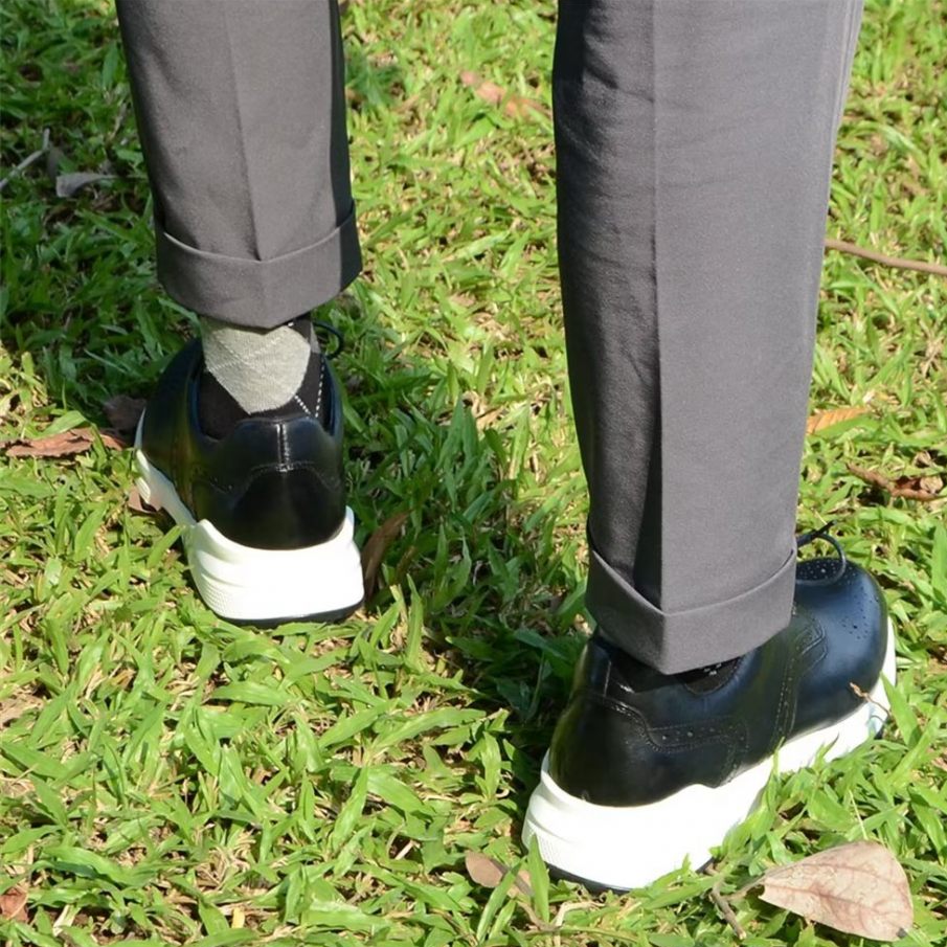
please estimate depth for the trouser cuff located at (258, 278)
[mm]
approx. 1351 mm
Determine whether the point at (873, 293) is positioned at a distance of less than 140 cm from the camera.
no
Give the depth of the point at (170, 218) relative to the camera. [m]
approx. 1.345 m
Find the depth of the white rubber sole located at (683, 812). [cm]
approx. 129.9 cm
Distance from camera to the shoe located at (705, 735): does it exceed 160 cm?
no
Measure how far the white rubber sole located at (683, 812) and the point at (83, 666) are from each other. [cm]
approx. 38.6 cm
